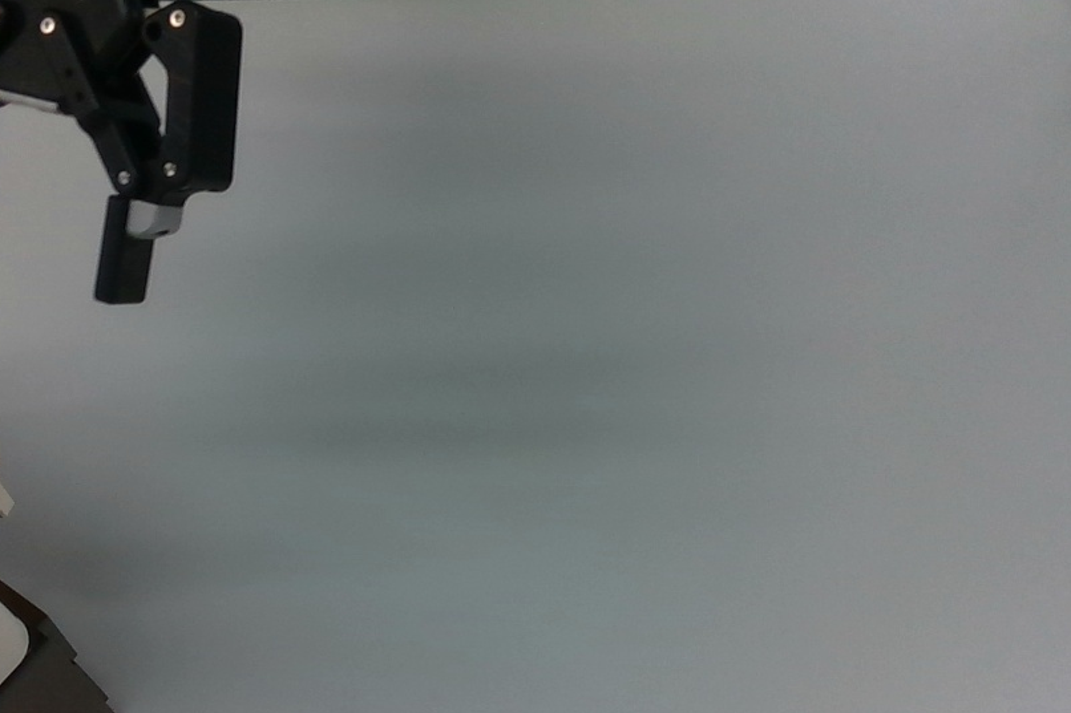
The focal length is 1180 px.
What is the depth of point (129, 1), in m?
0.395
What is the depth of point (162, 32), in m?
0.397
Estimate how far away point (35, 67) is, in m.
0.412
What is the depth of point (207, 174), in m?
0.405
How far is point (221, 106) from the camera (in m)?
0.403
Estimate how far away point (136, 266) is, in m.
0.412
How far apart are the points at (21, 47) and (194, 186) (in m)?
0.080
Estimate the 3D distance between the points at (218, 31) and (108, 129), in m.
0.050
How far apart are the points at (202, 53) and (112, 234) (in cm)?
6.9
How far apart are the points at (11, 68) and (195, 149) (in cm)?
7.3
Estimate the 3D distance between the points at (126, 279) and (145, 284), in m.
0.010
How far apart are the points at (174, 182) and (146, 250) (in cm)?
3.2
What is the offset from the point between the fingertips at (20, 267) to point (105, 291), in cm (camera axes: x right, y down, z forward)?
3.9, 1.2, -2.8
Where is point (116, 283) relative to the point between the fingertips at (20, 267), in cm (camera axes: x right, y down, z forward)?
4.2, 0.9, -2.6
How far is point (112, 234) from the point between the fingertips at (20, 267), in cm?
5.4
